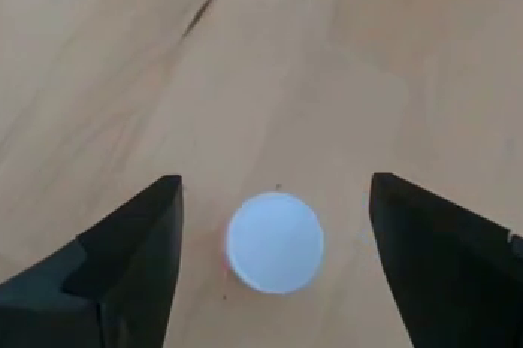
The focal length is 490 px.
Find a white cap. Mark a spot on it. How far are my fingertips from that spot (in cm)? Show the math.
Where the fingertips would meet: at (290, 198), depth ≈ 10.9 cm
White cap: at (275, 241), depth ≈ 12.8 cm
Forward = object depth − fingertip depth = 12.8 − 10.9 = 1.9 cm
Right of the fingertips ≈ -0.2 cm
Down from the fingertips ≈ 1.5 cm
Distance = √(forward² + right² + down²) = √(1.9² + (-0.2)² + 1.5²) = 2.4 cm
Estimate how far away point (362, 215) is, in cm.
19.5
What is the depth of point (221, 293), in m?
0.181
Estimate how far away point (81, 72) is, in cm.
20.1
